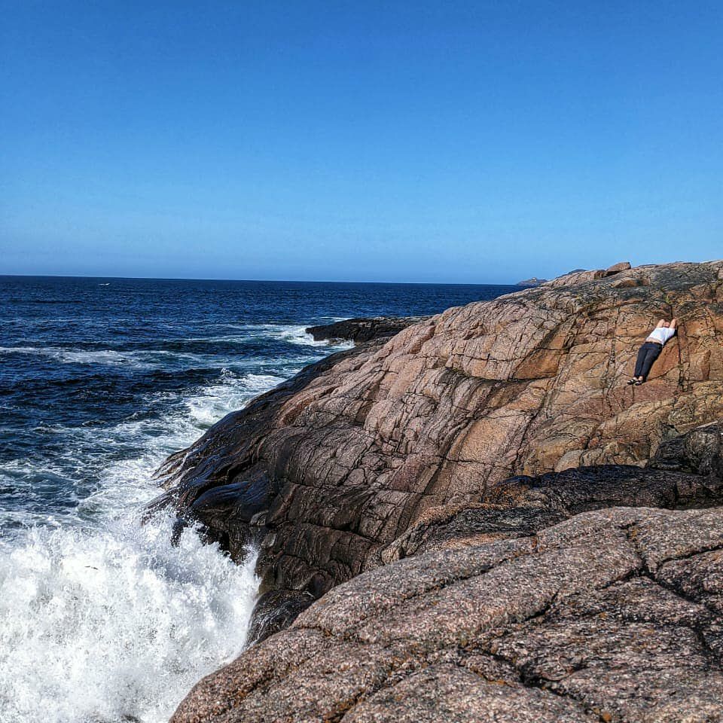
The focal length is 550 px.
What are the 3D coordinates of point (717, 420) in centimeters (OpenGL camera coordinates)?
(894, -148, -1371)

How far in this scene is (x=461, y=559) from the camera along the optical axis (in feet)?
29.5

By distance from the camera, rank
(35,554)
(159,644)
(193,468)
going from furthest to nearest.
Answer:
1. (193,468)
2. (35,554)
3. (159,644)

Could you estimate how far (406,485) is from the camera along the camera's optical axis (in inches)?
652

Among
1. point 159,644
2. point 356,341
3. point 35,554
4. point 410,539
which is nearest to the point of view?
point 410,539

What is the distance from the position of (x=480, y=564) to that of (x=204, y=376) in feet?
119

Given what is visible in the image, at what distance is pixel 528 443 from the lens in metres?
16.1

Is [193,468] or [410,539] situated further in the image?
[193,468]

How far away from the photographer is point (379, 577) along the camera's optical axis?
29.5ft

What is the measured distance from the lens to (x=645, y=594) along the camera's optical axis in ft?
25.0

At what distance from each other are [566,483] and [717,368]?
23.0 ft

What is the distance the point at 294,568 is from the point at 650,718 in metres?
11.7

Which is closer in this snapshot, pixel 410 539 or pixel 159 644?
pixel 410 539

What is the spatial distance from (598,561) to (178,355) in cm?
4828

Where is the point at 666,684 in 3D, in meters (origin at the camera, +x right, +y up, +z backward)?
(3.30, -3.49, -5.91)

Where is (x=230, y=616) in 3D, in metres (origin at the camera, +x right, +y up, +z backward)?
(-3.60, -6.98, -14.95)

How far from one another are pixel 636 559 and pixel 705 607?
132 cm

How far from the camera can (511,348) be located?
61.6 ft

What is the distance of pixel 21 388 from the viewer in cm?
3725

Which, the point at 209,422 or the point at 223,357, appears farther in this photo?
the point at 223,357

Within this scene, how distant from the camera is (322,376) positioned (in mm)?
25281

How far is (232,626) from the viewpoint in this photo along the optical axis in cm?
1452

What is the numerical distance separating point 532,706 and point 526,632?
1.28 metres
